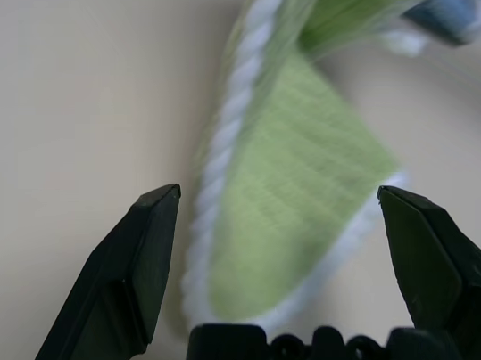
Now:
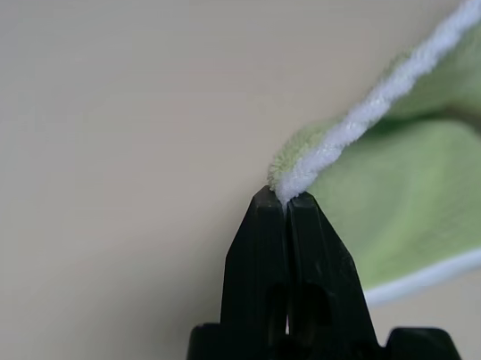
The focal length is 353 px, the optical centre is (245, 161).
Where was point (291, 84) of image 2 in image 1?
[29, 47]
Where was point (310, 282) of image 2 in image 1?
on the gripper
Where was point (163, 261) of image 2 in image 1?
out of view
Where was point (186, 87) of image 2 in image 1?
out of view
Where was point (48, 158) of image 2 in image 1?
out of view
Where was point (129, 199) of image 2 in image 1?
out of view
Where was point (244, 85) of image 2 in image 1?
out of view
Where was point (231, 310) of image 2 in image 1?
on the gripper
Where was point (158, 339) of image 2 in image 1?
out of view
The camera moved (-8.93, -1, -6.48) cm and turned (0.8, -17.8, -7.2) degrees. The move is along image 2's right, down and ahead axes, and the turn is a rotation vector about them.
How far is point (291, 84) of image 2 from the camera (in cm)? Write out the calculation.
Same point in image 1: (29, 47)
Lens distortion: small
With the camera's turn undone = (29, 47) rotated by (-0.8, 17.8, 7.2) degrees = (173, 49)
Disparity in x = 173 - 291 = -118 px
Pixels from centre = 173 - 245 = -72 px
Depth = (focal length * move right - pixels from centre * move ahead) / disparity = (353 * (-8.93) - (-72) * (-6.48)) / (-118) = (-3152.29 - 466.56) / (-118) = -3618.85 / (-118) = 30.7 cm
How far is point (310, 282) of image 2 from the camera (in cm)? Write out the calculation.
Same point in image 1: it moves with the camera, so can't triangulate
Depth ≈ 7.7 cm
